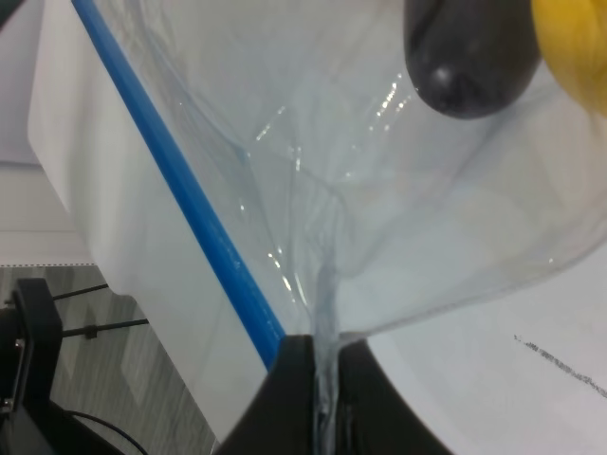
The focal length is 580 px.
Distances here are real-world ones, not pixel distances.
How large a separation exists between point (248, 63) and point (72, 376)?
2583 mm

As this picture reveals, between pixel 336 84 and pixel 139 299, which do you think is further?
pixel 139 299

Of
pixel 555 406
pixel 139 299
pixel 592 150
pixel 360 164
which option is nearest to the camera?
pixel 555 406

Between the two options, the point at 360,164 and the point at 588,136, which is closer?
the point at 588,136

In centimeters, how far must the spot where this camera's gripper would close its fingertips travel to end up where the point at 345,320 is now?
16.5

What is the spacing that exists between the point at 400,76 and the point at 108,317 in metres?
2.347

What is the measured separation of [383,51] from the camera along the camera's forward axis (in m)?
0.268

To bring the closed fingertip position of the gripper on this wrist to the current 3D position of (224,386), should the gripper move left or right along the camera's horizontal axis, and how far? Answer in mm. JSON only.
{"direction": "left", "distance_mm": 55}

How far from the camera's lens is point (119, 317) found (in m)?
2.318

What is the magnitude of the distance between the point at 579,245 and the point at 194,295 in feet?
0.886

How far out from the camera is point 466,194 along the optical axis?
0.753ft

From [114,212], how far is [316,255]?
11.27 inches

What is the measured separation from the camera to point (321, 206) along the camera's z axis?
0.294 m

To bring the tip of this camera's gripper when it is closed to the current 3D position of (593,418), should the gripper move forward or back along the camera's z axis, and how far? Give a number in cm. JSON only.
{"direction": "back", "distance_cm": 3.3}

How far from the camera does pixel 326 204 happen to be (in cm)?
29.1

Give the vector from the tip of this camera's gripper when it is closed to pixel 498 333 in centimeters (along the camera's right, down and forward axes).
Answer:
(7.0, 0.9, 9.8)

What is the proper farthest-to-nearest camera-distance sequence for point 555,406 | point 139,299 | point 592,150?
point 139,299 → point 592,150 → point 555,406

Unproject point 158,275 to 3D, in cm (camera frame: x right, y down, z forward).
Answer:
(-11.3, 3.6, 44.7)

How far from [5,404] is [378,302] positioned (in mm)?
464

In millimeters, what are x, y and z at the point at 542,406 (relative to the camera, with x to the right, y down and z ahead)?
(39, 29, 95)

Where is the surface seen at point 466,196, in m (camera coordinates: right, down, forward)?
(0.063, -0.013, 0.230)

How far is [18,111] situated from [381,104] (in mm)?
727

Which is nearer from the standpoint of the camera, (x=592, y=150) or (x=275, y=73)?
(x=592, y=150)

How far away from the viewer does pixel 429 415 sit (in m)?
0.243

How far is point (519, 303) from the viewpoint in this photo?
21.1 centimetres

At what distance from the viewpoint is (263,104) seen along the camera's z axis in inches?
13.25

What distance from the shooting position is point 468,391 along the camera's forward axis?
0.228 m
